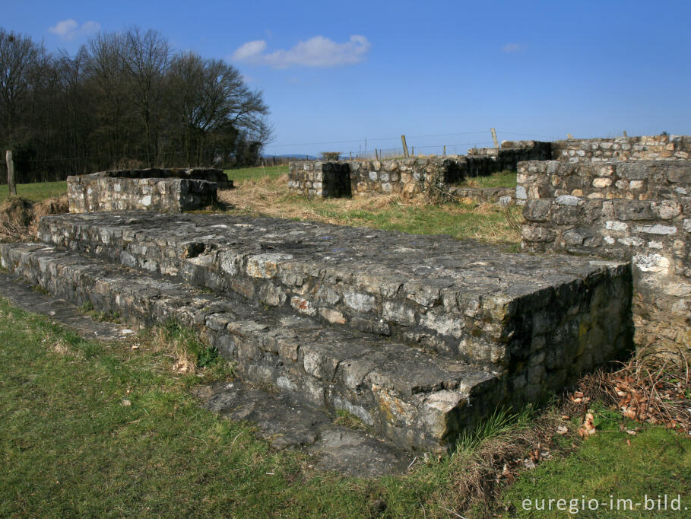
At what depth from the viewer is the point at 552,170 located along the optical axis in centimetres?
500

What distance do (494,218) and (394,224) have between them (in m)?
1.69

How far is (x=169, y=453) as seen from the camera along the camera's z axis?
10.5 ft

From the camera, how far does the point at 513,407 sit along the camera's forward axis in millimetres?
3356

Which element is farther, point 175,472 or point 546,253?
point 546,253

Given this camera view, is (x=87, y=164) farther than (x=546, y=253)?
Yes

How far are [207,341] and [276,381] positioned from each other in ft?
2.97

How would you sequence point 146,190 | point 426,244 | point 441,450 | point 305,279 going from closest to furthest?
point 441,450
point 305,279
point 426,244
point 146,190

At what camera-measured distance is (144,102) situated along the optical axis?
30264 mm

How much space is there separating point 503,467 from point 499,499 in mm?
221

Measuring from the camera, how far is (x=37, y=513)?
2.68 metres

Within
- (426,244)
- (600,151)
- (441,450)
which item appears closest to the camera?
(441,450)

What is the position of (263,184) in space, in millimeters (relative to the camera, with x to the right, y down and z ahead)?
(-2336, -2126, 15069)

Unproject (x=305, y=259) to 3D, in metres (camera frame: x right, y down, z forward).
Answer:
(-0.34, 0.00, 4.55)

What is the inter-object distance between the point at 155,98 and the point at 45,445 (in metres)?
31.2

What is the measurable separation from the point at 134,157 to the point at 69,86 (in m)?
6.09

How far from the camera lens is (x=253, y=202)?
12.3 m

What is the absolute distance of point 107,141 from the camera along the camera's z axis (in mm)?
31207

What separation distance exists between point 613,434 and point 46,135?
32923 millimetres

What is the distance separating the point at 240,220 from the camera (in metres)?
7.39

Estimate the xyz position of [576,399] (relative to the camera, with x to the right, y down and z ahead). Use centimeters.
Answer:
(161, 97, 374)

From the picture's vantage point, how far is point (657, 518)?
271cm
